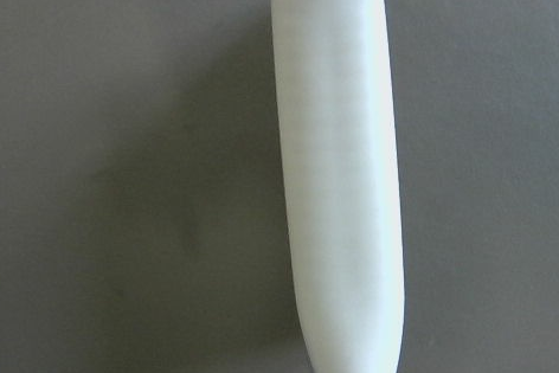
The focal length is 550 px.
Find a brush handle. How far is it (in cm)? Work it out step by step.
Location: (327, 4)
Edges: (287, 203), (398, 194)
Span in the image = sqrt((398 - 287)^2 + (203 - 194)^2) = 111 px
Real span: about 4.1 cm
Distance = focal length * real span / span in the image = 550 * 4.1 / 111 = 20.3 cm
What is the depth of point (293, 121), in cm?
20.0
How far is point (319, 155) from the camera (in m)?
0.19
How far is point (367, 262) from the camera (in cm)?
19.2
